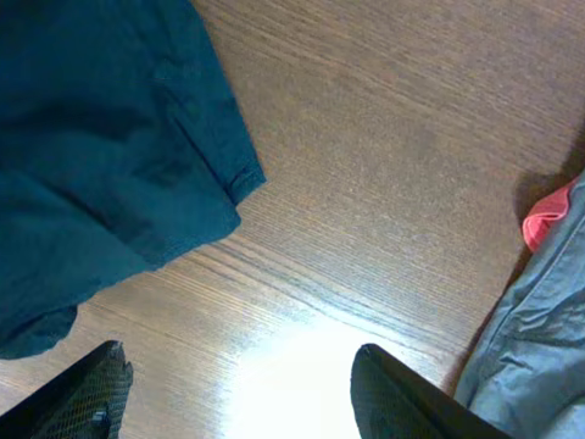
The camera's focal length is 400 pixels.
The red garment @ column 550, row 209 is located 310 mm from the end effector's fingertips.
